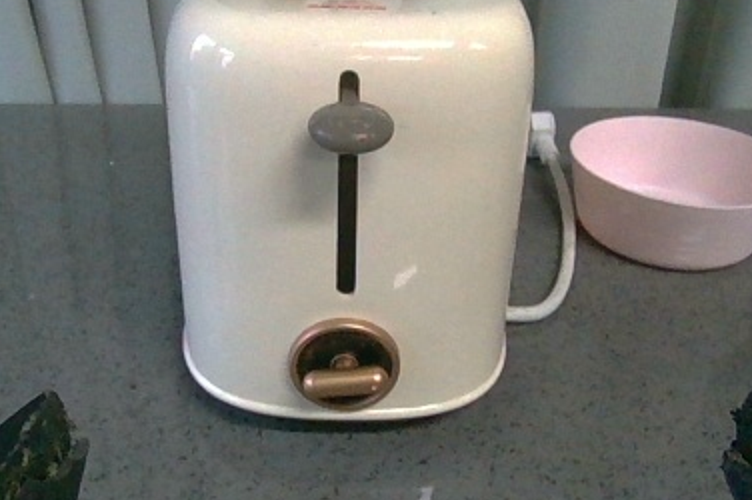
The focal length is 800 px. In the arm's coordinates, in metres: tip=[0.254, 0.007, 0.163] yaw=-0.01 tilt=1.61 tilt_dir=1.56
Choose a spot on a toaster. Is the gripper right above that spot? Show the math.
Toaster: at (351, 115)
Spot straight below the gripper: below the picture
Error right in the picture ≈ 0.002 m
Error up in the picture ≈ 0.134 m
Picture right, in the arm's axes = (cos(yaw), sin(yaw)) = (cos(-0.01), sin(-0.01)) = (1.000, -0.010)
Picture up, in the arm's axes = (-sin(yaw), cos(yaw)) = (0.010, 1.000)
Move = error right × picture right + error up × picture up = 0.002 × (1.000, -0.010) + 0.134 × (0.010, 1.000) = (0.003, 0.134) m
New position = tip + move = (0.254, 0.007) + (0.003, 0.134) = (0.257, 0.141) m
Distance to move = √(0.003² + 0.134²) = 0.134 m
Lined up (within 0.02 m)? 0.134 ≥ 0.02, so no
